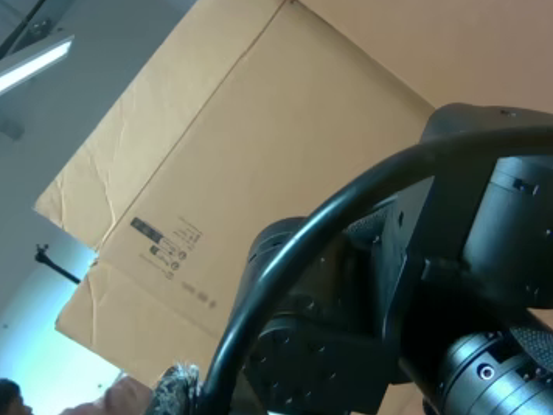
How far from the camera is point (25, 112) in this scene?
14.258ft

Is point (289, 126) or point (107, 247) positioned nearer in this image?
point (107, 247)

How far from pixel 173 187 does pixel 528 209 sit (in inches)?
33.70

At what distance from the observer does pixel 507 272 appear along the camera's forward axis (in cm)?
18.8

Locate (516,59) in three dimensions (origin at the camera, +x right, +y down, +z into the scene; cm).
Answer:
(34.5, -21.4, 77.2)

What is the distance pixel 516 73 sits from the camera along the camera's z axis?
2.613 feet

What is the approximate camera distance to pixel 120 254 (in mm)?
939

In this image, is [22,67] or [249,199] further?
[22,67]

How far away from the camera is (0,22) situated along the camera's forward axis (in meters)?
4.244

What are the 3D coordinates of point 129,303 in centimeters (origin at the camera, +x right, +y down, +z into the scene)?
(-27.8, 18.2, 92.8)

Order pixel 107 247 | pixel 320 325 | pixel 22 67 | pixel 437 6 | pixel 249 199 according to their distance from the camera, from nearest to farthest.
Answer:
pixel 320 325 < pixel 437 6 < pixel 107 247 < pixel 249 199 < pixel 22 67

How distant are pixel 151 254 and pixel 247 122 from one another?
32.9 centimetres

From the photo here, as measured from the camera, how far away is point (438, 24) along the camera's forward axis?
31.71 inches

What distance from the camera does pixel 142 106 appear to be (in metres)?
1.003

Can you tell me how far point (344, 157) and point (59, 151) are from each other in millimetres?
3880

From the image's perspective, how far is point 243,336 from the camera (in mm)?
83

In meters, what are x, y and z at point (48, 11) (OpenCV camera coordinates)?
(-2.075, -1.790, 4.386)

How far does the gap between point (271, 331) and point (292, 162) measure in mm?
851

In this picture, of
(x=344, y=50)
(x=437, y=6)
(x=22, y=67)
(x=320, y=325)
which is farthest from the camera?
(x=22, y=67)

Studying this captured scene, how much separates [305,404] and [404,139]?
93.4 cm

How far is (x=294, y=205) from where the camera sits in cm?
102.3

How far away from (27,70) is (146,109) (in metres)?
3.600

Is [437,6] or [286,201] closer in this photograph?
[437,6]
